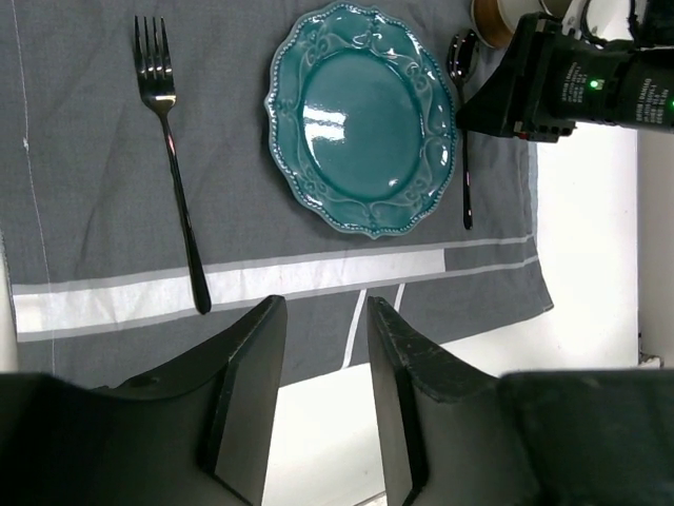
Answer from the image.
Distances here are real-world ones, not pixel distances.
- pixel (x=318, y=328) → pixel (x=149, y=309) length: 14.2 centimetres.
- distance camera to pixel (x=450, y=216): 44.4 centimetres.
- pixel (x=149, y=309) distance from lens: 29.6 centimetres.
- pixel (x=87, y=329) depth value: 27.7 centimetres.
- estimated depth of pixel (x=318, y=328): 37.0 centimetres.
- lens-to-pixel (x=533, y=350) distance: 53.9 centimetres.
- pixel (x=613, y=59) camera range: 31.2 centimetres.
